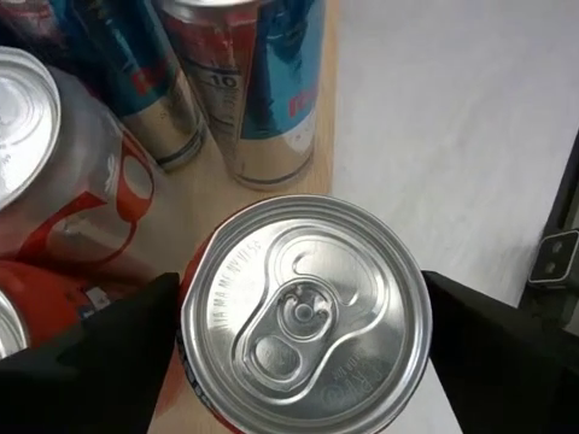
Query: Which way must the blue can at pixel [245, 41] move to reach the silver-and-red can at pixel [15, 168], left or right?
Result: Left.
Query: To reach the silver-and-red can at pixel [15, 168] in this image, which way should the blue can at pixel [245, 41] go vertically?
Result: Down.
